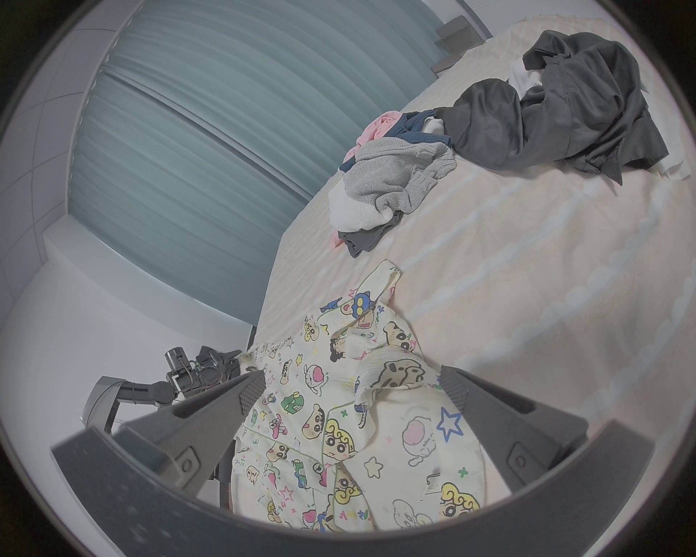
### Which of these is closer to the viewer: the surface at (226, 316) or the surface at (211, 174)?
surface at (211, 174)

### Where along the depth axis is the surface at (452, 392), counting from the camera in m? Roughly is fine.
0.08

### What distance is the surface at (338, 277) from the camera at in m? Roughly is fine.
0.38

### Compare the depth of the surface at (462, 236) and the surface at (234, 177); which is closer to the camera?
surface at (462, 236)

### What's the distance to the surface at (249, 199) from the camera position in m? Roughly is fine.
1.26

